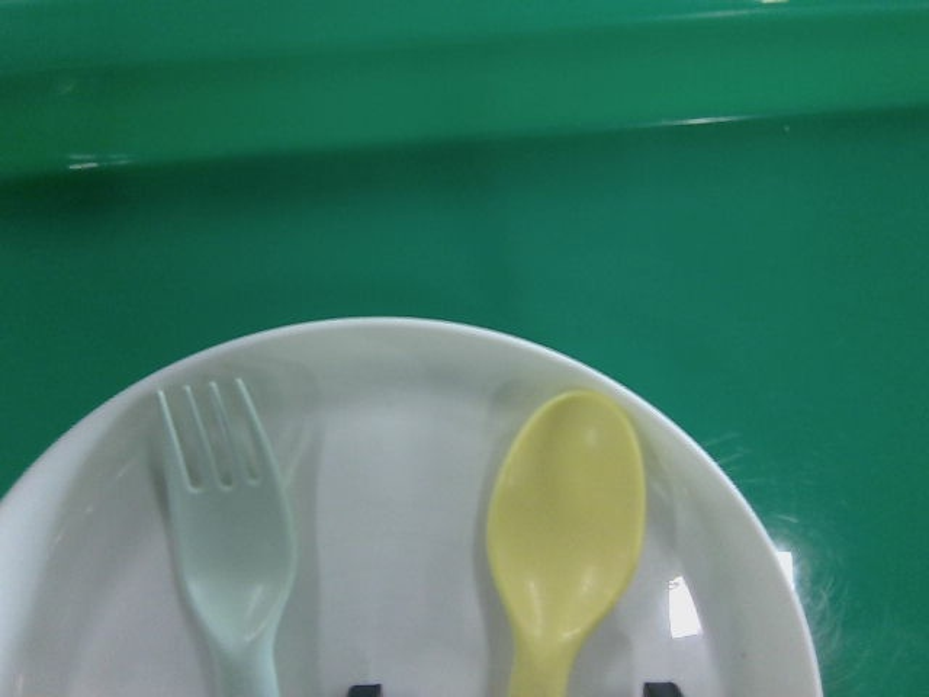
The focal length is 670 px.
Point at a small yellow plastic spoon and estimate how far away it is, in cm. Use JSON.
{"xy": [566, 519], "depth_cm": 14.9}
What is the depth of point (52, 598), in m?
0.145
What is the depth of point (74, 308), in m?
0.154
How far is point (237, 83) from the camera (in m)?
0.133
